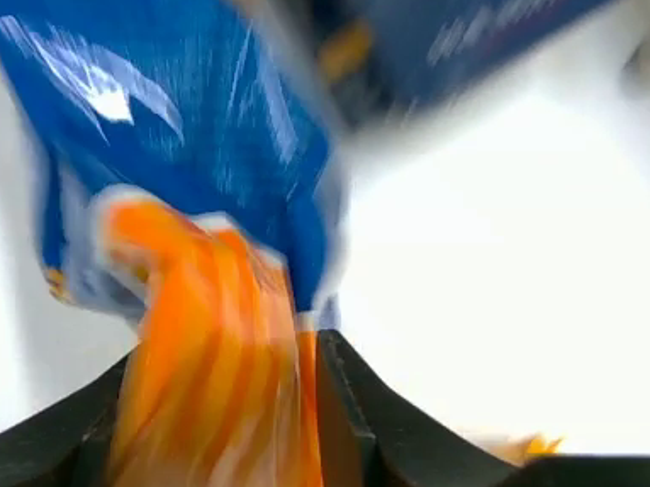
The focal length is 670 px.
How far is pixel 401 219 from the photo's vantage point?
37.5cm

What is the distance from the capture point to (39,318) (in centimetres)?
29.9

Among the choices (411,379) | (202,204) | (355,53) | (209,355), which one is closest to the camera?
(209,355)

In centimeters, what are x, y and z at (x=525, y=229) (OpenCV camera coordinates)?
(11.9, -0.8, 40.8)

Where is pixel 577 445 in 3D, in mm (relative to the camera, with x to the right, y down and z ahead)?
(157, 126, 423)

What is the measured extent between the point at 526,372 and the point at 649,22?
0.23 meters

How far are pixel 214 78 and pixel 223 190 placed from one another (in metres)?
0.03

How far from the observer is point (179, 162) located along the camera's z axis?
161 millimetres

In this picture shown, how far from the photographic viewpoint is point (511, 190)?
1.327ft

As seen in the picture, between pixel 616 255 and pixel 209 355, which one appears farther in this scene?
pixel 616 255

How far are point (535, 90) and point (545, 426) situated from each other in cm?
20.4

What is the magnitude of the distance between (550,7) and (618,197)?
0.16m

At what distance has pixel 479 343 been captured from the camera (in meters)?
0.39

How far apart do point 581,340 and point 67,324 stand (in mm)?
305

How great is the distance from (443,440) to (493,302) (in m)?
0.32

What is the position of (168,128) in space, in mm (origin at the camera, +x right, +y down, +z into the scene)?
(-39, -28, 162)

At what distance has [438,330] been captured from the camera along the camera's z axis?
1.258 ft

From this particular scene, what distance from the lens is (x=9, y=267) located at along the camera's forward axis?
11.56 inches

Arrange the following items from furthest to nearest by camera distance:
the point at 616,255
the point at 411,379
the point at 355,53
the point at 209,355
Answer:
the point at 616,255, the point at 411,379, the point at 355,53, the point at 209,355

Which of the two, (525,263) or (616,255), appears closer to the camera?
(525,263)

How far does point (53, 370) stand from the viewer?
0.30 meters

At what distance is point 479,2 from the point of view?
30.8 cm

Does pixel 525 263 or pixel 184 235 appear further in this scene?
pixel 525 263
